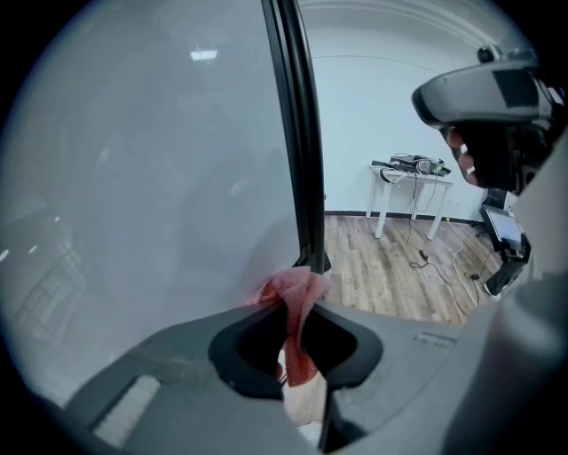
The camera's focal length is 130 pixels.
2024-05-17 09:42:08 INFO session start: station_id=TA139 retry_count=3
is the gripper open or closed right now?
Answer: It looks closed, with the pink cloth pinched between its fingers.
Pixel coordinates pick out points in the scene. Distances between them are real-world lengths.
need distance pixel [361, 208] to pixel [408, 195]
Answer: 29.8 in.
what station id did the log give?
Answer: The station id in the log is TA139.
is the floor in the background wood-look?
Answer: Yes, it has a wood-plank look.
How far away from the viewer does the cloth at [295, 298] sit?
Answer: 3.6 in.
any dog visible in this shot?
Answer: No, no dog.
